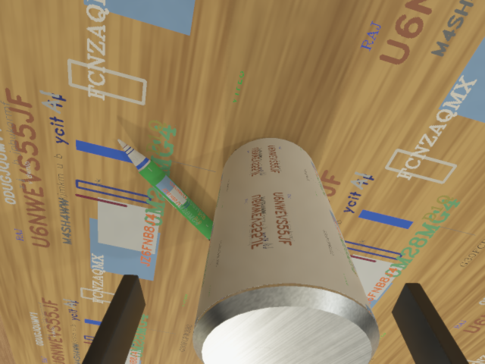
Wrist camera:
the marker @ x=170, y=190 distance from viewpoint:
0.197 m
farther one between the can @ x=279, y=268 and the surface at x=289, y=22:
The surface at x=289, y=22
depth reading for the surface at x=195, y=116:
0.180 m
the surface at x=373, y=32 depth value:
0.153 m
